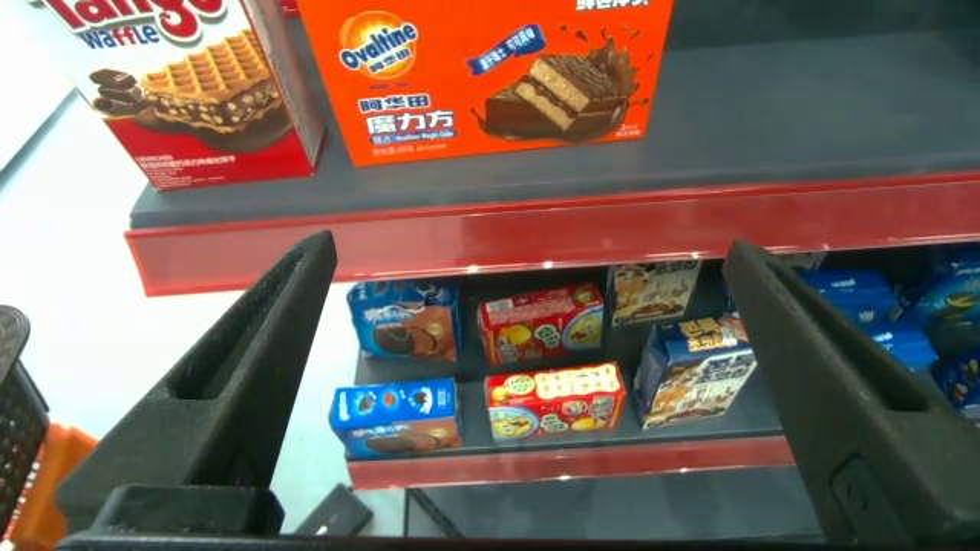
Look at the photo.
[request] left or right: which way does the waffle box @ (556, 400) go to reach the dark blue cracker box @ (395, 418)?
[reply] Left.
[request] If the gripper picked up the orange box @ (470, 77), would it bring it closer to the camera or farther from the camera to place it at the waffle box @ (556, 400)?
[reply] Farther.
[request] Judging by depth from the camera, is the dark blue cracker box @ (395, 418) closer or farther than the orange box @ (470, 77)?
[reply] Farther.
